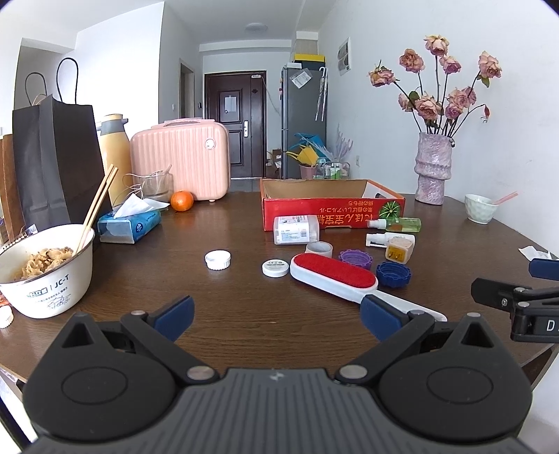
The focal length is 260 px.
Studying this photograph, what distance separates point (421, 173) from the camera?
0.770 m

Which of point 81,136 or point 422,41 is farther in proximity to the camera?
point 422,41

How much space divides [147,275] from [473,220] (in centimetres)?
84.3

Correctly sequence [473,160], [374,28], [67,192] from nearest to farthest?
[67,192] < [473,160] < [374,28]

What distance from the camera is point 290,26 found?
310.2 cm

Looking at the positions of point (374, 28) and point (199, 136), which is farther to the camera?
point (374, 28)

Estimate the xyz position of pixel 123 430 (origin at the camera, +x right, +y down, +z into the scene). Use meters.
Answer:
(-0.031, 0.039, 0.034)

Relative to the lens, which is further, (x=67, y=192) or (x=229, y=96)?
(x=229, y=96)

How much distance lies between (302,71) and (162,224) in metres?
3.036

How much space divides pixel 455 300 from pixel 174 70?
3.727 metres

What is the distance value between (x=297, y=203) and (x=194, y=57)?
14.657 ft

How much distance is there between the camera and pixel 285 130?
3.130m

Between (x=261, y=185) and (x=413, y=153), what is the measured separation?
1.019m

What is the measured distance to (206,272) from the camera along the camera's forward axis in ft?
1.300

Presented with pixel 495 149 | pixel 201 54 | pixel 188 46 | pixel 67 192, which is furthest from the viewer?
pixel 201 54

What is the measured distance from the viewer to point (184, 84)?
3.527m

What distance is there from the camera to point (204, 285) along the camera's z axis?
1.185ft

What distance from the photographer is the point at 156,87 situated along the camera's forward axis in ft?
7.735

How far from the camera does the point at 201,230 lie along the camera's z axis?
55.8 centimetres

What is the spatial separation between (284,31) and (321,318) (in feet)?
14.910

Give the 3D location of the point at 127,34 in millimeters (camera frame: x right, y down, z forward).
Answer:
(-1790, -2363, 2027)

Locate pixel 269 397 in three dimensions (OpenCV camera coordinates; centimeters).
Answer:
(-0.2, 3.7, 5.0)

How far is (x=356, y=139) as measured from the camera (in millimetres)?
2084
